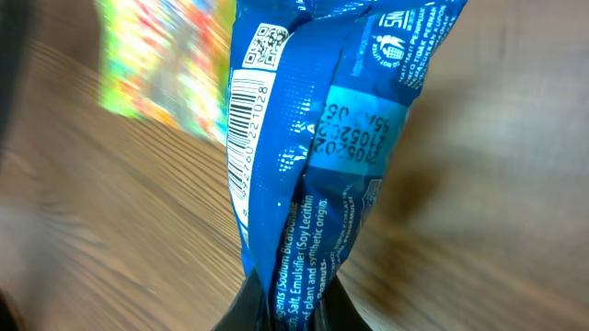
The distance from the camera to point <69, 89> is 0.359 m.
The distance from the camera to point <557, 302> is 0.132 m.
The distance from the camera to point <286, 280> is 0.066 m.
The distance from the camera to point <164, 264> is 0.261 m.
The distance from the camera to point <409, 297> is 0.162 m.
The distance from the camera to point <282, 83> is 0.065 m.
